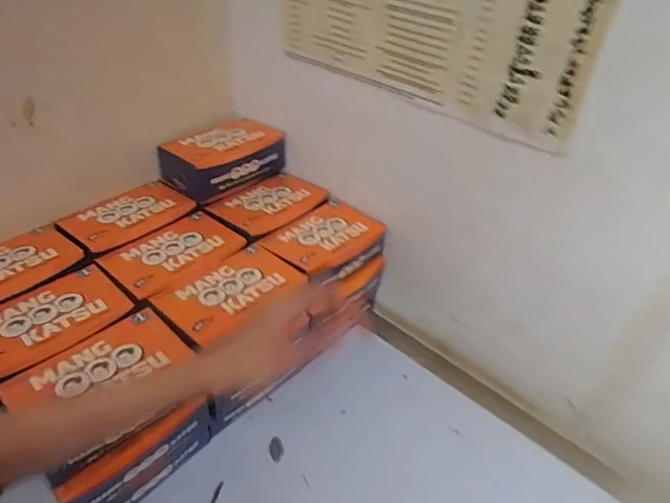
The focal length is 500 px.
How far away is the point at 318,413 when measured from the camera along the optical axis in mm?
719

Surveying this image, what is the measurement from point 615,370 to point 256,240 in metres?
0.514

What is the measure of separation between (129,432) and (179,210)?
0.343 m

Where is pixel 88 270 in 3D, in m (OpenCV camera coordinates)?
(-0.318, 0.025, 0.650)

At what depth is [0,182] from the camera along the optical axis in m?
0.737

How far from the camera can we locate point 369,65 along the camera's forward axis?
0.679 metres

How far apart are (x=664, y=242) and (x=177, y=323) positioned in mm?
549

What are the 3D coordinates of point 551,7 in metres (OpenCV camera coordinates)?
(0.215, -0.243, 0.503)

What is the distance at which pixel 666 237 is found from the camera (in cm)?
53.8

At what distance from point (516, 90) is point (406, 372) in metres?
0.440

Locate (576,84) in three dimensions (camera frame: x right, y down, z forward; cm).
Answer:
(24.8, -17.1, 52.0)

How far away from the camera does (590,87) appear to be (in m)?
0.501

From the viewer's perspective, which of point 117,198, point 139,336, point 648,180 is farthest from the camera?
point 117,198

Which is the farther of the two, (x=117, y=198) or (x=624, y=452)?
(x=117, y=198)

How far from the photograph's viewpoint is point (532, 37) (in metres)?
0.529

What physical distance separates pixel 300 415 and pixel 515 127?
18.66 inches

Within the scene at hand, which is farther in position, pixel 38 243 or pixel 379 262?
pixel 379 262

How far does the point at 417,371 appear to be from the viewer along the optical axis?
79.8 cm

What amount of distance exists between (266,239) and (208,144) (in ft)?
0.655

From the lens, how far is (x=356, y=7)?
26.07 inches

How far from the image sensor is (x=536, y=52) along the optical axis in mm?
530

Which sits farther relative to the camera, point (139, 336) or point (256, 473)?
point (256, 473)

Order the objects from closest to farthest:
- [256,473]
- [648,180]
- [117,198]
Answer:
[648,180] → [256,473] → [117,198]
